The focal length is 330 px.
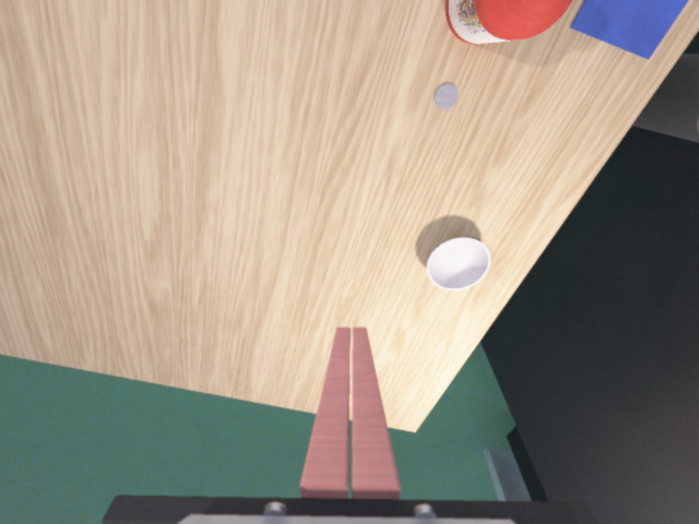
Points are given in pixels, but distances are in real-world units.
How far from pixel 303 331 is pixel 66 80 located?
0.45 meters

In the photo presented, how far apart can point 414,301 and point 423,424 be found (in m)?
1.69

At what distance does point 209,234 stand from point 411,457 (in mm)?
2200

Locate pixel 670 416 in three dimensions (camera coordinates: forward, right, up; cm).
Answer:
(51.8, 50.6, -24.4)

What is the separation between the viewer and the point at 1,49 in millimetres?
351

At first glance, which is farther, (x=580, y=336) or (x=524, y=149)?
(x=580, y=336)

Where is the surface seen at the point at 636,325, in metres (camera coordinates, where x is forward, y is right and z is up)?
(0.602, 0.526, -0.117)

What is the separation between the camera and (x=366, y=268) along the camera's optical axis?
1.612 feet

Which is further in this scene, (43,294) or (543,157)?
(43,294)

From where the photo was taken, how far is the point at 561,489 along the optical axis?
2.180 ft

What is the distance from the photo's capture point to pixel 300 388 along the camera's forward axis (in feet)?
2.11

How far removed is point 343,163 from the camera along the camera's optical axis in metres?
0.41

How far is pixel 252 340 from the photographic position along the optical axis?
576 millimetres

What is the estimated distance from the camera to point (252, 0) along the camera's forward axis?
32.5 cm

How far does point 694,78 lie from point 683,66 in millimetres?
34

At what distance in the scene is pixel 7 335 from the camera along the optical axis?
0.58m

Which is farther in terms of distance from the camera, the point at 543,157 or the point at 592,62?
the point at 543,157
